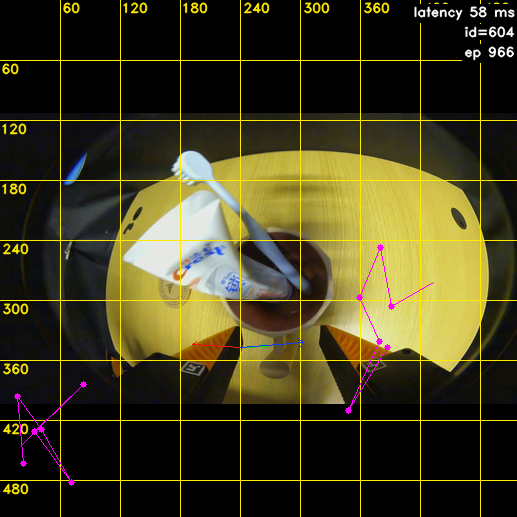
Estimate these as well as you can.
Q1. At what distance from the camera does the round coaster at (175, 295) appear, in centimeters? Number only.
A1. 24.6

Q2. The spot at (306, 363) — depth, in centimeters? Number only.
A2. 15.6

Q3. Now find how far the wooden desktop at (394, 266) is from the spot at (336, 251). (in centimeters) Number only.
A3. 8.7

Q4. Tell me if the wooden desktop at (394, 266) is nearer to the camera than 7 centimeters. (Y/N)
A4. N

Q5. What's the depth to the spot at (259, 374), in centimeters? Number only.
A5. 17.0

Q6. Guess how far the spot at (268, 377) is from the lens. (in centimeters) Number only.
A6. 8.1

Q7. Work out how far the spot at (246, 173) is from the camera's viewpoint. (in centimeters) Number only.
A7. 26.3

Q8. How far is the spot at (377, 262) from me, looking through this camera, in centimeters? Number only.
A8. 15.8

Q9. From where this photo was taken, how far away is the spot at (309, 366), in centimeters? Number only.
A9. 15.3

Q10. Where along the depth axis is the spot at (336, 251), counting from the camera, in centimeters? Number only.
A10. 18.1

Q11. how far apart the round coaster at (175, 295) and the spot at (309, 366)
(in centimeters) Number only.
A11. 24.7

